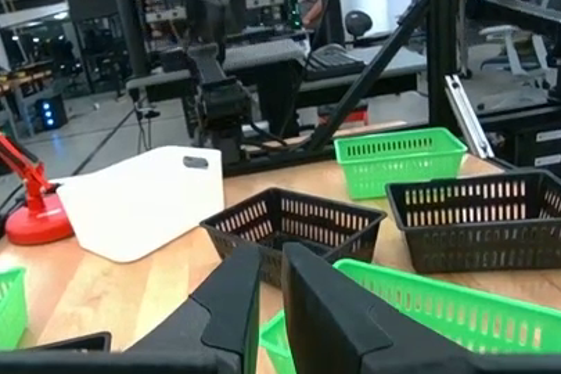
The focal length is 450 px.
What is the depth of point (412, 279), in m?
0.31
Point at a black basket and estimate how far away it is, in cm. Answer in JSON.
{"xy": [281, 218], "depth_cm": 52.7}
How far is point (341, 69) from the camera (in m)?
1.12
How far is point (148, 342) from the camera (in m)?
0.06
